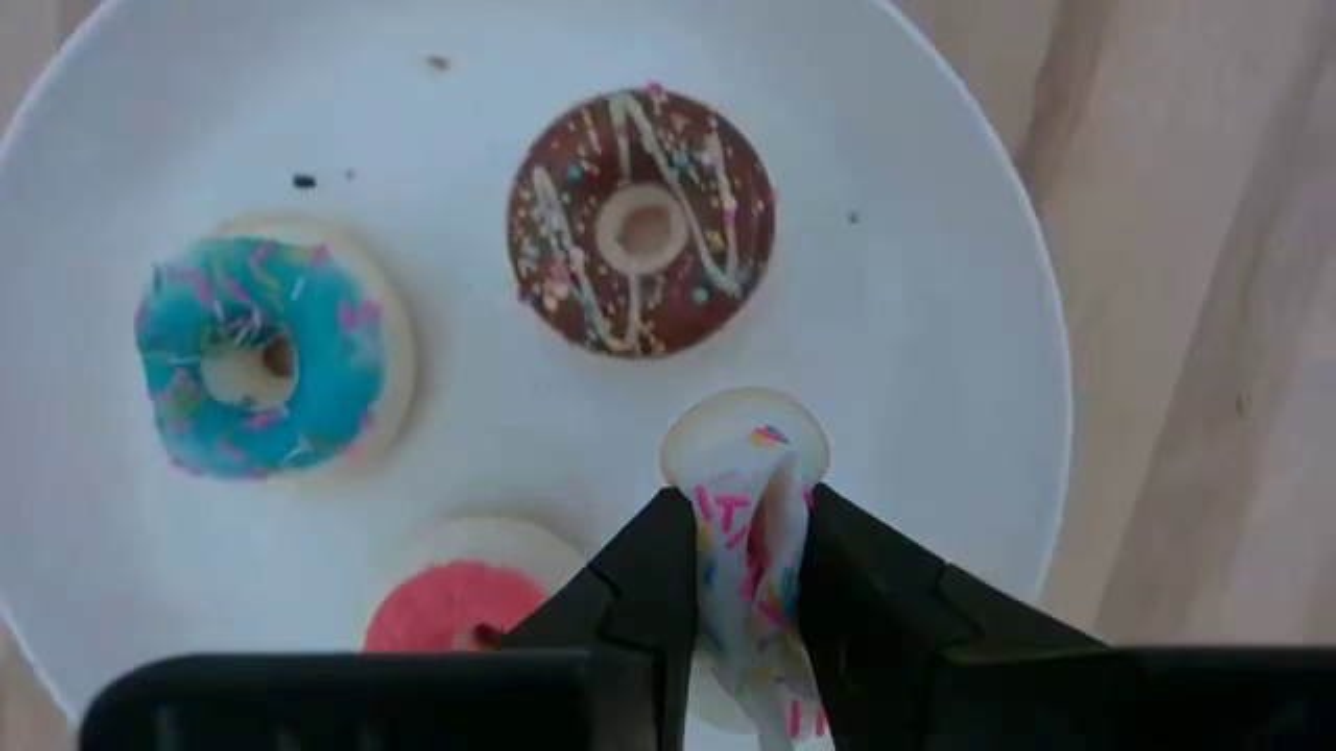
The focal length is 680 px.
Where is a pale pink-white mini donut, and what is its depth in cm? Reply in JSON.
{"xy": [746, 520], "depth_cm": 9.2}
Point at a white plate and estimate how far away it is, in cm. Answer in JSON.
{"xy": [942, 313], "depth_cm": 12.6}
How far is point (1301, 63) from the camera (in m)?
0.13
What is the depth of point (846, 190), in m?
0.13
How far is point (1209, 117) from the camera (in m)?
0.13
